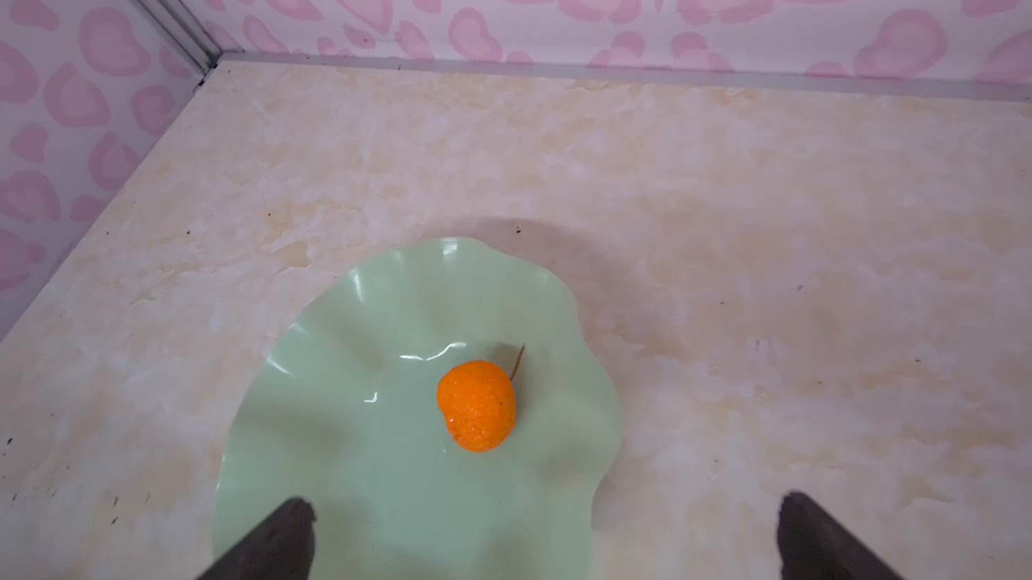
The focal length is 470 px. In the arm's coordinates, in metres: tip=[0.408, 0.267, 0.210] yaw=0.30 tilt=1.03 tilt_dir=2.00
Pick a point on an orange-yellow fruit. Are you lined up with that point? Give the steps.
Orange-yellow fruit: at (477, 403)
Where the gripper would land, going straight down: (616, 547)
Offset right in the image ≈ -0.068 m
Offset up in the image ≈ 0.066 m
Image right, in the arm's axes = (cos(yaw), sin(yaw)) = (cos(0.30), sin(0.30)) = (0.955, 0.296)
Image up, in the arm's axes = (-sin(yaw), cos(yaw)) = (-0.296, 0.955)
Move = offset right · image right + offset up · image up = -0.068 · (0.955, 0.296) + 0.066 · (-0.296, 0.955) = (-0.084, 0.043) m
Target = tip + move = (0.408, 0.267) + (-0.084, 0.043) = (0.324, 0.310) m
Length of the move = √((-0.084)² + 0.043²) = 0.094 m
Lined up (within 0.02 m)? 0.094 ≥ 0.02, so no
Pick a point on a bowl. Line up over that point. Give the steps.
Bowl: at (454, 537)
Where the gripper would land, going straight down: (616, 547)
Offset right in the image ≈ -0.093 m
Offset up in the image ≈ 0.007 m
Image right, in the arm's axes = (cos(yaw), sin(yaw)) = (cos(0.30), sin(0.30)) = (0.955, 0.296)
Image up, in the arm's axes = (-sin(yaw), cos(yaw)) = (-0.296, 0.955)
Move = offset right · image right + offset up · image up = -0.093 · (0.955, 0.296) + 0.007 · (-0.296, 0.955) = (-0.091, -0.021) m
Target = tip + move = (0.408, 0.267) + (-0.091, -0.021) = (0.317, 0.246) m
Length of the move = √((-0.091)² + (-0.021)²) = 0.093 m
Lined up before the move (within 0.02 m)? 0.093 ≥ 0.02, so no
